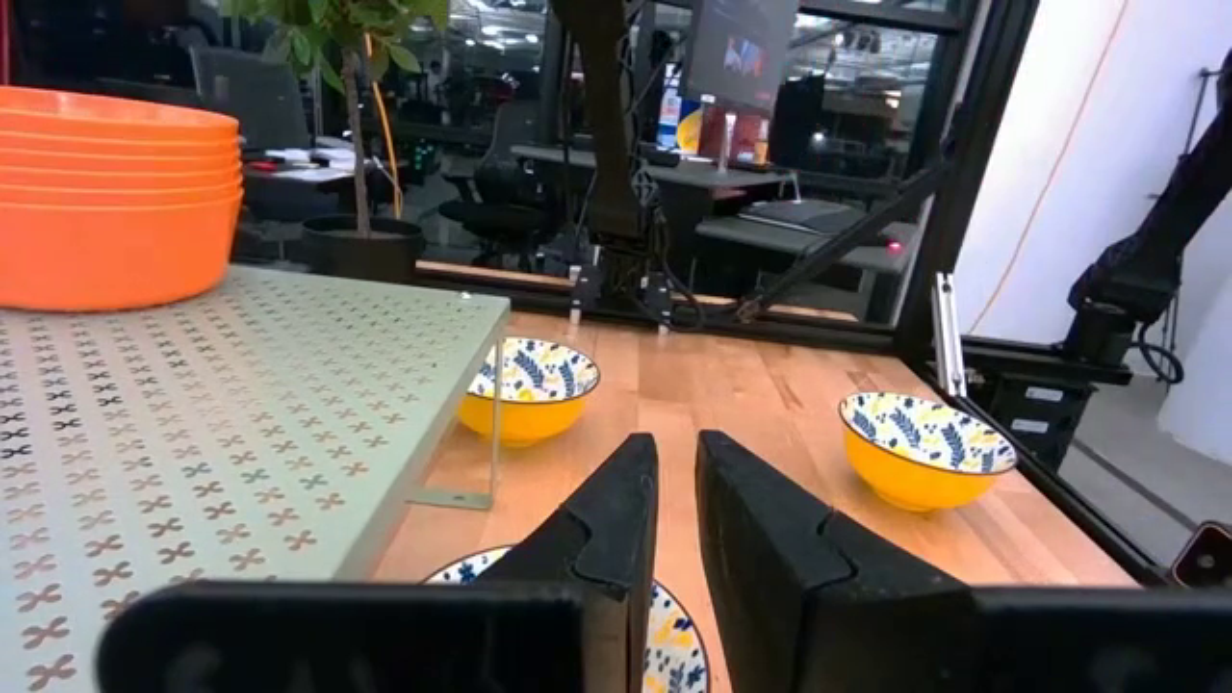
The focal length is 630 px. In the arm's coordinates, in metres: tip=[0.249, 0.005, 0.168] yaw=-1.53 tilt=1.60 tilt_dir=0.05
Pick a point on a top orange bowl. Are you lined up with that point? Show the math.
Top orange bowl: at (45, 114)
Spot straight below the gripper: (639, 673)
Gap right in the picture: about -0.235 m
Gap up in the picture: about 0.151 m
Picture right, in the arm's axes = (cos(yaw), sin(yaw)) = (cos(-1.53), sin(-1.53)) = (0.041, -0.999)
Picture up, in the arm's axes = (-sin(yaw), cos(yaw)) = (0.999, 0.041)
Move = gap right * picture right + gap up * picture up = -0.235 * (0.041, -0.999) + 0.151 * (0.999, 0.041) = (0.141, 0.241) m
Goal = tip + move = (0.249, 0.005) + (0.141, 0.241) = (0.390, 0.246) m
Length of the move = sqrt(0.141^2 + 0.241^2) = 0.279 m
Lined up (within 0.02 m)? 0.279 >= 0.02, so no
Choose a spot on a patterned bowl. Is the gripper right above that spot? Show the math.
Patterned bowl: at (674, 645)
Spot straight below the gripper: (639, 673)
Gap right in the picture: about 0.029 m
Gap up in the picture: about 0.101 m
Picture right, in the arm's axes = (cos(yaw), sin(yaw)) = (cos(-1.53), sin(-1.53)) = (0.041, -0.999)
Picture up, in the arm's axes = (-sin(yaw), cos(yaw)) = (0.999, 0.041)
Move = gap right * picture right + gap up * picture up = 0.029 * (0.041, -0.999) + 0.101 * (0.999, 0.041) = (0.102, -0.025) m
Goal = tip + move = (0.249, 0.005) + (0.102, -0.025) = (0.351, -0.020) m
Length of the move = sqrt(0.102^2 + (-0.025)^2) = 0.105 m
Lined up (within 0.02 m)? 0.105 >= 0.02, so no
